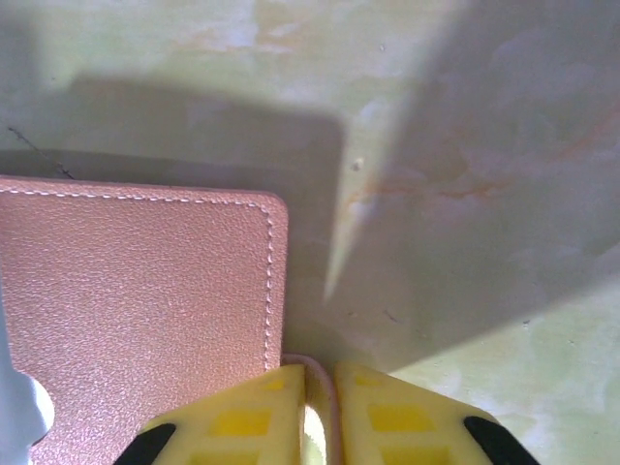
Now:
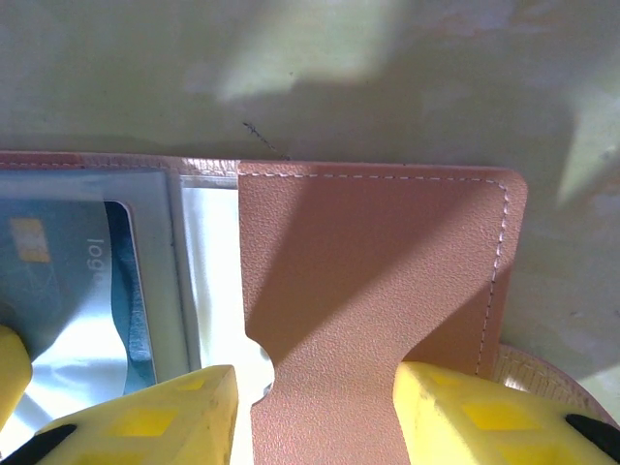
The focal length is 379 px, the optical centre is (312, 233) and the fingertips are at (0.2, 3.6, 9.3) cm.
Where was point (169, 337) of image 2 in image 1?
out of view
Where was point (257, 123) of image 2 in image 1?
[23, 129]
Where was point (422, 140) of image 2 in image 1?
[192, 150]
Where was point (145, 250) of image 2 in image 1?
out of view
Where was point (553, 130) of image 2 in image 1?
[312, 141]
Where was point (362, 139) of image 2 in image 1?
[133, 148]
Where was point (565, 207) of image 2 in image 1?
[329, 215]
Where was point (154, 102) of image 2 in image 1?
out of view
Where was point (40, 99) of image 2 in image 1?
out of view
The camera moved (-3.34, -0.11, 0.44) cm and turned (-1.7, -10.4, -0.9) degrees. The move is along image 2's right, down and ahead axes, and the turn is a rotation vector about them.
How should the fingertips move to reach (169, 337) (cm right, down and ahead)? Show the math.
In image 1: out of view, so can't triangulate
Estimated depth ≈ 9.5 cm
Right of the camera = (x - centre x) · depth / focal length = (169 - 312) · 9.5 / 379 = -3.6 cm
Down from the camera = (y - centre y) · depth / focal length = (337 - 233) · 9.5 / 379 = 2.6 cm
Offset = (right, down, depth) - fingertips = (-3.6, 2.6, 9.5) - (0.2, 3.6, 9.3) = (-3.8, -1.0, 0.2) cm
Would closing now pinch that exact spot? maybe
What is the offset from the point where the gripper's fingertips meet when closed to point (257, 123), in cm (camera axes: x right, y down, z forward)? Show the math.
In image 1: (23, 129)
Lens distortion: small
Corrected for the turn = (23, 129) rotated by (1.7, 10.4, 0.9) degrees = (119, 125)
Parallax in x = 119 - 257 = -138 px
Pixels from centre = 119 - 312 = -193 px
Depth = (focal length · move right - pixels from centre · move ahead) / parallax = (379 · (-3.34) - (-193) · 0.44) / (-138) = (-1265.86 - (-84.92)) / (-138) = -1180.94 / (-138) = 8.6 cm
Right of the camera = (x - centre x) · depth / focal length = (257 - 312) · 8.6 / 379 = -1.2 cm
Down from the camera = (y - centre y) · depth / focal length = (123 - 233) · 8.6 / 379 = -2.5 cm
Offset = (right, down, depth) - fingertips = (-1.2, -2.5, 8.6) - (0.2, 3.6, 9.3) = (-1.4, -6.1, -0.7) cm
Would closing now pinch that exact spot? no
